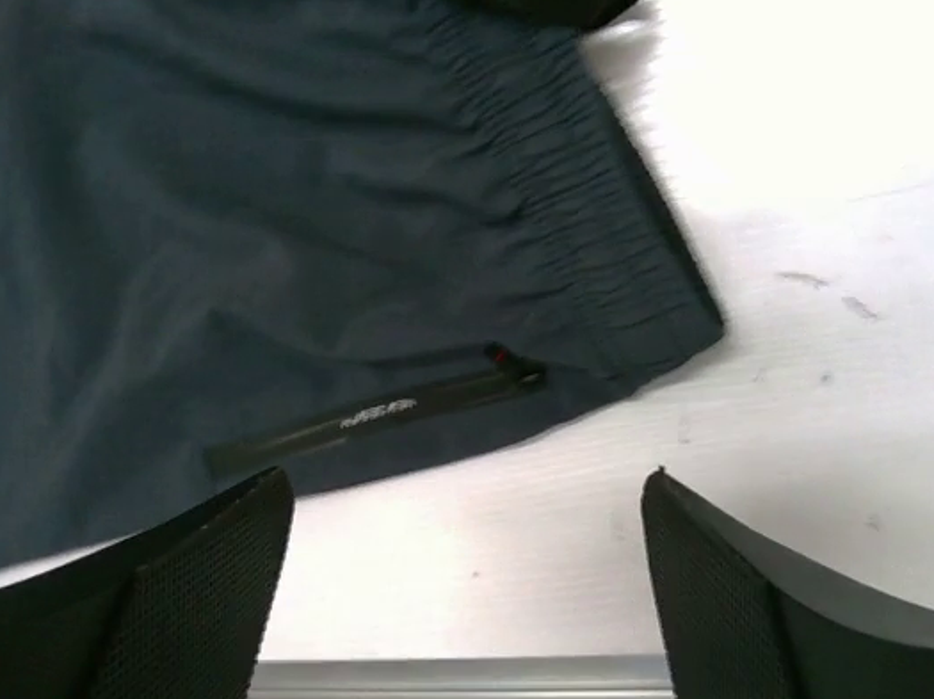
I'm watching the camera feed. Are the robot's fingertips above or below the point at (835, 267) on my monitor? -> In the photo, the robot's fingertips are below the point at (835, 267).
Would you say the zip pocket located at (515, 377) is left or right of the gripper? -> I'd say right.
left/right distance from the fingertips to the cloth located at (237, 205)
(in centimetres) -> Something like 9.8 cm left.
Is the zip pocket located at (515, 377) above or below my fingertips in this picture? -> The zip pocket located at (515, 377) appears above the fingertips in the picture.
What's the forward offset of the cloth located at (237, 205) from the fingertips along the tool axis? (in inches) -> Something like 6.2 in.
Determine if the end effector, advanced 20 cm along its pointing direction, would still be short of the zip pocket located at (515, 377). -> no
